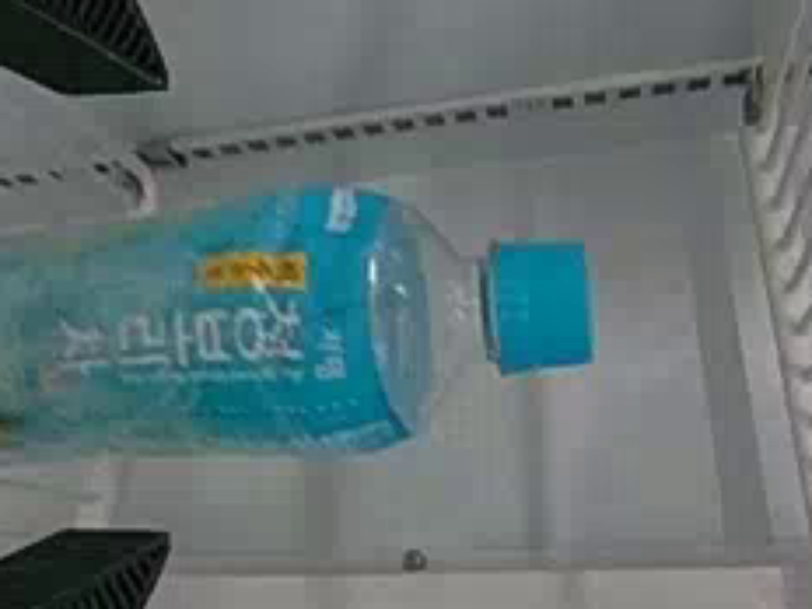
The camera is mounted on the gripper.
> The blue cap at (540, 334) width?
0.9 inches
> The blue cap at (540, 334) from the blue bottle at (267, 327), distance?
2.3 inches
